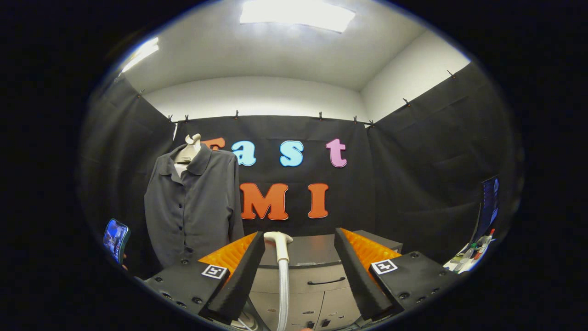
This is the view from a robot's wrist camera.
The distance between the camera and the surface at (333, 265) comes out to 0.36m.
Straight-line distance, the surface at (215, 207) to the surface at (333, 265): 0.45m.
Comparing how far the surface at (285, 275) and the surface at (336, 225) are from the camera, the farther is the surface at (336, 225).
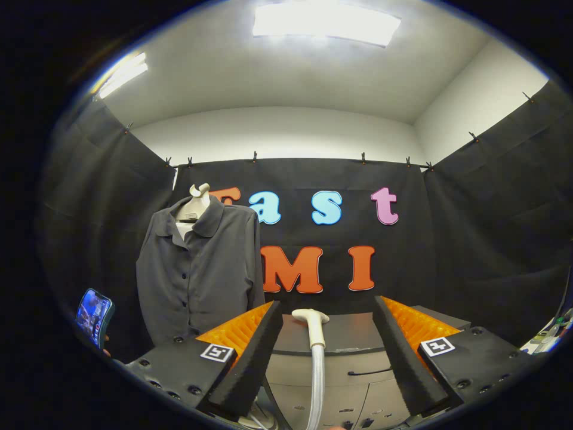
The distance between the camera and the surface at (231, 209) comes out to 0.63m.
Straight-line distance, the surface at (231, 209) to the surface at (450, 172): 1.56m.
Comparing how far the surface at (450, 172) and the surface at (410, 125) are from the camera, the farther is the surface at (410, 125).
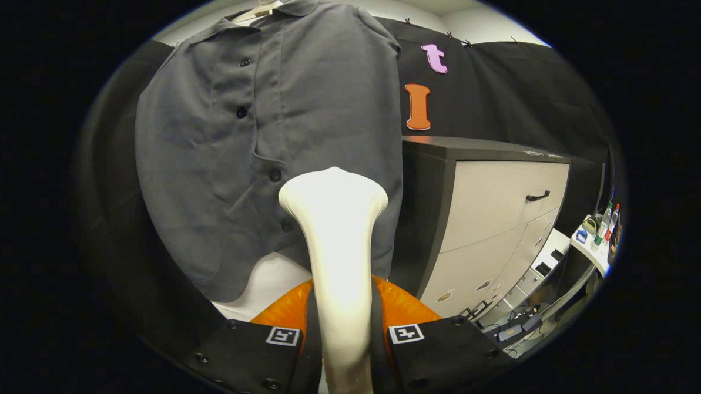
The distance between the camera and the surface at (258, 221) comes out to 0.23m.
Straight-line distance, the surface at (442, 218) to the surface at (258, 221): 0.23m.
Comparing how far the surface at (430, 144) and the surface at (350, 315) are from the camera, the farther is the surface at (430, 144).
